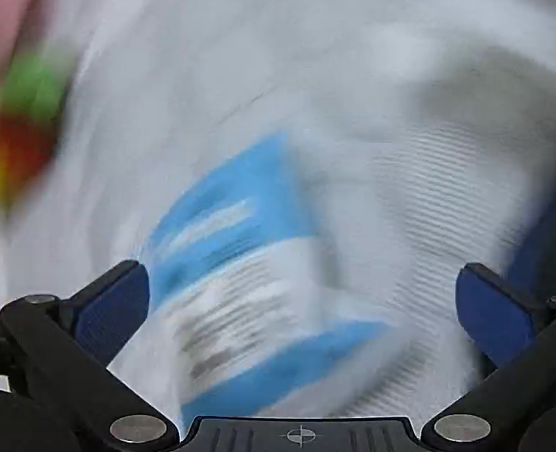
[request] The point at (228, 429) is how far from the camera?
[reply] 0.067m.
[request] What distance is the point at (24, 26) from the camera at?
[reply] Somewhere near 0.483m.
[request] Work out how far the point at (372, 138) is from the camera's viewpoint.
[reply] 0.245m.
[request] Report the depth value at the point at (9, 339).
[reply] 0.087m or so.
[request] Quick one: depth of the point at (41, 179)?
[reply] Close to 0.338m.
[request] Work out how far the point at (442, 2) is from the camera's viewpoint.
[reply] Depth: 0.265m.
